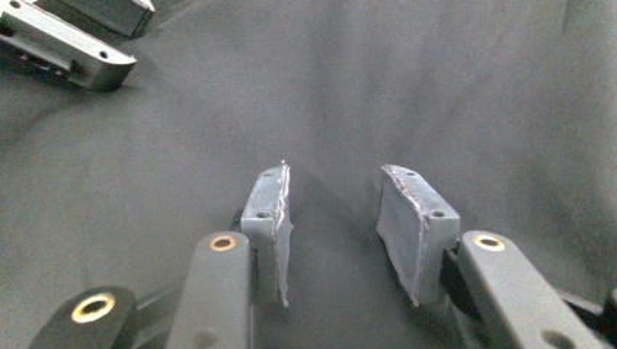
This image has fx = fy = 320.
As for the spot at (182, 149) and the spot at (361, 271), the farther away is the spot at (182, 149).
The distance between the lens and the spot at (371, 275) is 10.9 centimeters.
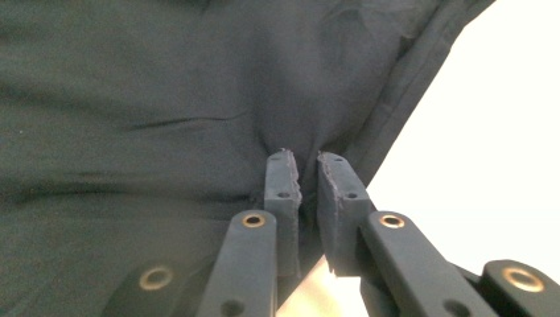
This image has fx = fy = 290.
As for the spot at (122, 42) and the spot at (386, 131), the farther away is the spot at (122, 42).
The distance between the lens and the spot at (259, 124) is 14.9 centimeters.
